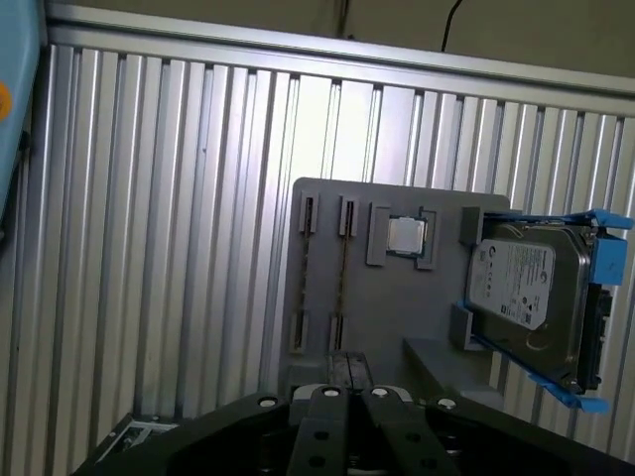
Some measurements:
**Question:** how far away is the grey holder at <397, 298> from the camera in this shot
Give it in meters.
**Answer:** 0.37m, roughly.

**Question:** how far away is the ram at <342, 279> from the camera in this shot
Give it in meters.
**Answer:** 0.36m, roughly.

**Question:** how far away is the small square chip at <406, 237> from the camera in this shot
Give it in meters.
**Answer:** 0.36m, roughly.

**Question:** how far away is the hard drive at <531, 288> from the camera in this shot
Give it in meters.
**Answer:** 0.27m, roughly.

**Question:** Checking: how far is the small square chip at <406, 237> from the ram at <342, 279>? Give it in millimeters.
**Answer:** approx 69mm

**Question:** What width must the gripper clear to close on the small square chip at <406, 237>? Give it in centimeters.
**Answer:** Something like 3cm.

